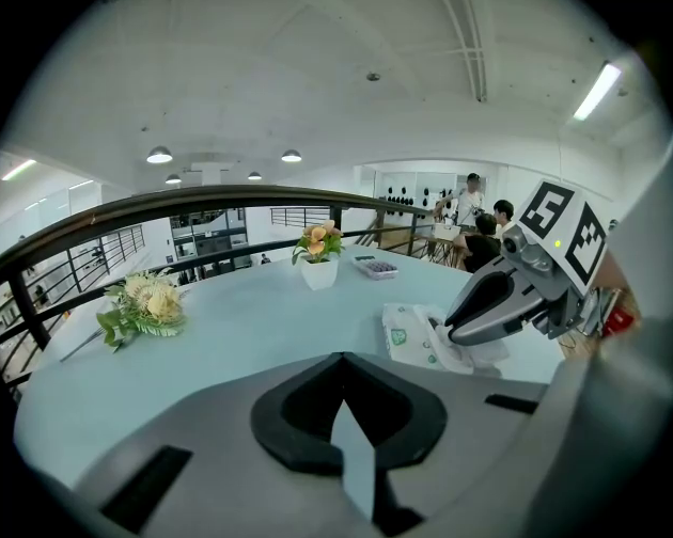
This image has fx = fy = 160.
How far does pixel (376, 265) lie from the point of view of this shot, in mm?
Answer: 457 millimetres
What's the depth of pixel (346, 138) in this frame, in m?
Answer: 3.204 metres
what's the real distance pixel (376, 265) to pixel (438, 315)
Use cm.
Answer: 27.6 centimetres
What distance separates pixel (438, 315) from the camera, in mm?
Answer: 192 millimetres
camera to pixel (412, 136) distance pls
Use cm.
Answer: 250.3 centimetres
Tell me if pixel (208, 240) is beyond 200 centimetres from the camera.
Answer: yes
